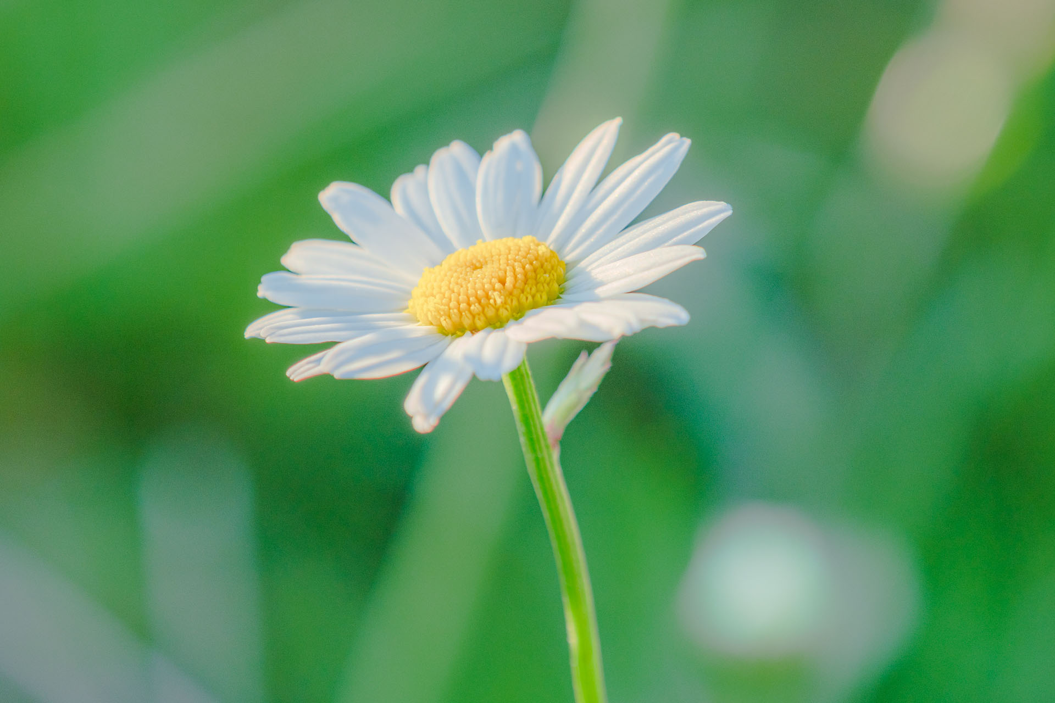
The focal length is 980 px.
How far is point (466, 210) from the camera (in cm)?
10.0
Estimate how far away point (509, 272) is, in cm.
8.5
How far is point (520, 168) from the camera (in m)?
0.098
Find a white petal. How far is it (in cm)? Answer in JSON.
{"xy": [598, 318], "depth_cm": 7.1}
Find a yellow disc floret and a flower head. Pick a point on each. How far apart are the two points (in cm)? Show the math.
Yellow disc floret: at (488, 285), depth ~ 8.4 cm
Flower head: at (482, 267), depth ~ 8.7 cm
Gap in the image plane ~ 0.2 cm
Depth gap = 8.7 - 8.4 = 0.3 cm
Total distance = sqrt(gap in the image plane**2 + depth gap**2) = sqrt(0.2**2 + 0.3**2) = 0.4 cm
